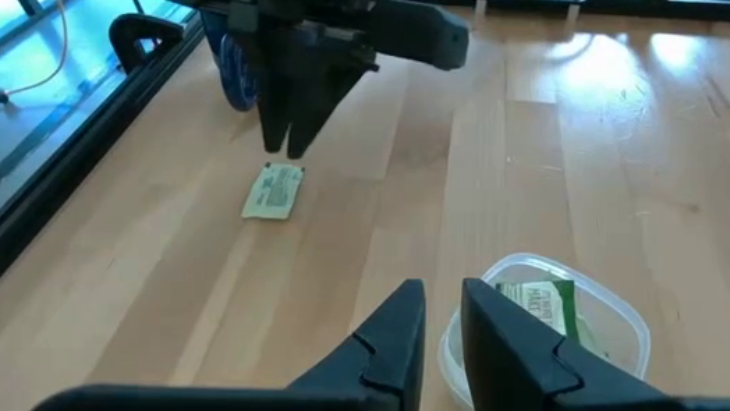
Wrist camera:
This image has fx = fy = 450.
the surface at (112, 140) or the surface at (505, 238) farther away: the surface at (112, 140)
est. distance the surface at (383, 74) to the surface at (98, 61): 248 cm
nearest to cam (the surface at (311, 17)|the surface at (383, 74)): the surface at (311, 17)
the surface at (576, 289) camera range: 23 cm
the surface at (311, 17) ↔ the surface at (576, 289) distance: 21 cm
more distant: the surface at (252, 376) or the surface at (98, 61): the surface at (98, 61)
